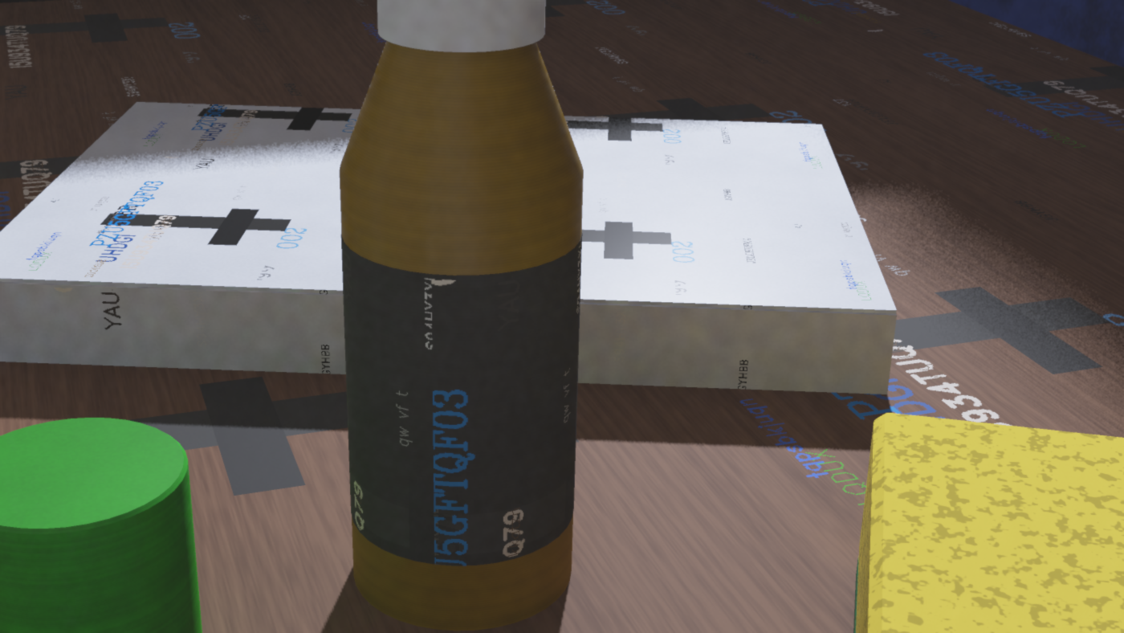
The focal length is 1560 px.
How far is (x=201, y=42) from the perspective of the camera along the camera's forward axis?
2.401 feet

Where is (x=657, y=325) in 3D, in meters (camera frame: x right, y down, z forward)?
(0.024, 0.002, 0.400)

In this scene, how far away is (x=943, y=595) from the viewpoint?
9.87 inches

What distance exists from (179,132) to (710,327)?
0.712ft

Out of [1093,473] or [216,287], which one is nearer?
[1093,473]

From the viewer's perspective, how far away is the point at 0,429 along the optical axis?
37.7 centimetres

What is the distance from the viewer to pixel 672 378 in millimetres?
406

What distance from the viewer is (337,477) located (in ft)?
1.179

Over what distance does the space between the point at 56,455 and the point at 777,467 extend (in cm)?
17.0

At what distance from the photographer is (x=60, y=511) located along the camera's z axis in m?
0.254

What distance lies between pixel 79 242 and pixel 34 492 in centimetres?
18.1

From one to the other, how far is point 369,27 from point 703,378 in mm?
417

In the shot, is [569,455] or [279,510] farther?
[279,510]

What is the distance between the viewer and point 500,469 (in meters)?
0.292

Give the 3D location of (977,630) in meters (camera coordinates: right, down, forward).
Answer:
(0.065, 0.049, 0.242)

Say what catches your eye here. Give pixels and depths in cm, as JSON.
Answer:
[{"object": "bottle", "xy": [462, 318], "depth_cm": 27.8}]

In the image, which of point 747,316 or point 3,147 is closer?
point 747,316

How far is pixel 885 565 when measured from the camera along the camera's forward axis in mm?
258
